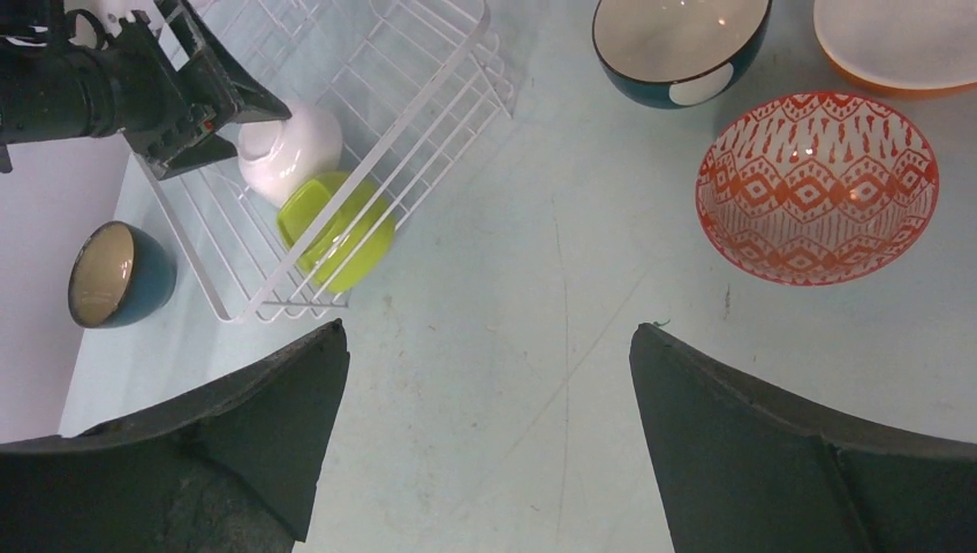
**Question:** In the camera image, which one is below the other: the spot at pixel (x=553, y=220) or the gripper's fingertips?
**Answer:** In the camera image, the gripper's fingertips are below the spot at pixel (x=553, y=220).

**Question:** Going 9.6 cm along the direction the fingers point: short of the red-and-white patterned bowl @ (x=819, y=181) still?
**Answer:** Yes

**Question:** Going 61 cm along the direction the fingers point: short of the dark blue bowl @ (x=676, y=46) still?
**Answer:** No

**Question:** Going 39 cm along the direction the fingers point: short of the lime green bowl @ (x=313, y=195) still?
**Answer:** No

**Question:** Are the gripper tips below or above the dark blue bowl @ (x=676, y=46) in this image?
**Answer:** In the image, the gripper tips are below the dark blue bowl @ (x=676, y=46).

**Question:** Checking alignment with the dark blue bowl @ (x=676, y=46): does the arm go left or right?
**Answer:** I'm going with right.

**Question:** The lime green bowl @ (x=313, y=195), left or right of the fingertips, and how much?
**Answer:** Estimate: 15.0 cm to the left.

